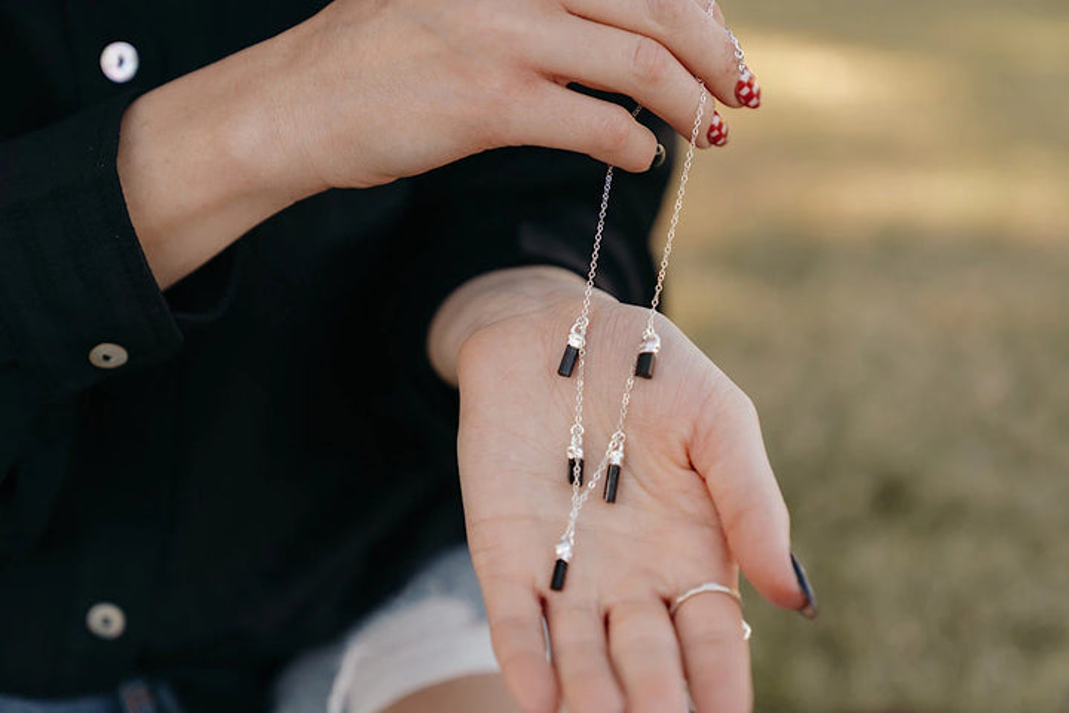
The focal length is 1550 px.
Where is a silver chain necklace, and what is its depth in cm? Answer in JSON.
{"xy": [639, 370], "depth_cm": 51.4}
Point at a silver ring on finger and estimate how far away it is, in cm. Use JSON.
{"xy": [711, 591], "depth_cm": 47.0}
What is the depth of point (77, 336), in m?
0.529
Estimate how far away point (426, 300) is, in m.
0.626
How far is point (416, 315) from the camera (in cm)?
62.8
